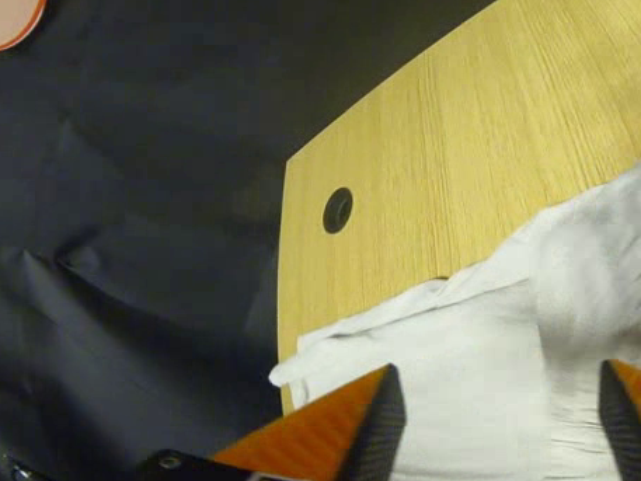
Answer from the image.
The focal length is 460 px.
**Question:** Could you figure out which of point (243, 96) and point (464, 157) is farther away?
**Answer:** point (243, 96)

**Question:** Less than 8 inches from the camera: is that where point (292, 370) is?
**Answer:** no

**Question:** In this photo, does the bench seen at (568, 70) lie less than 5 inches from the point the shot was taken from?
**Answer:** no

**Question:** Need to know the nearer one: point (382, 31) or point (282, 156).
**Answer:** point (382, 31)

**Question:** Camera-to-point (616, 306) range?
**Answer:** 7.2 inches

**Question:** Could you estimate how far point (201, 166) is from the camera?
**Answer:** 22.9 inches

